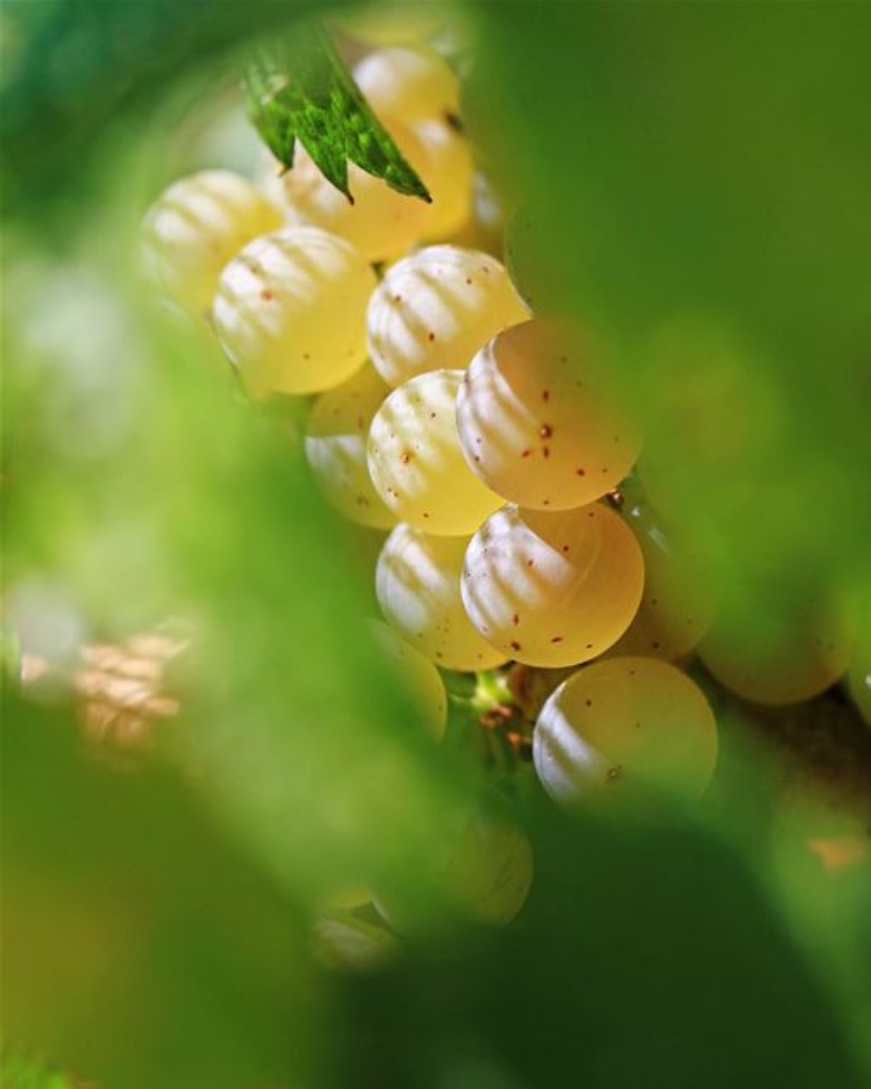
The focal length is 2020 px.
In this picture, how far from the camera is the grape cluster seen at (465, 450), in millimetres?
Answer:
about 172 mm
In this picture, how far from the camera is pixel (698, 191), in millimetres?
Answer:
about 100 mm
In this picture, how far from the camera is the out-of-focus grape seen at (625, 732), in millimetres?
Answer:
about 172 mm
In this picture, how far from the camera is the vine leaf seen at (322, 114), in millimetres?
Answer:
about 175 mm
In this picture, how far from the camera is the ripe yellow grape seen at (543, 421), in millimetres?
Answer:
about 161 mm
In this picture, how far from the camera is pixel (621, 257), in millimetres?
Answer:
about 101 mm
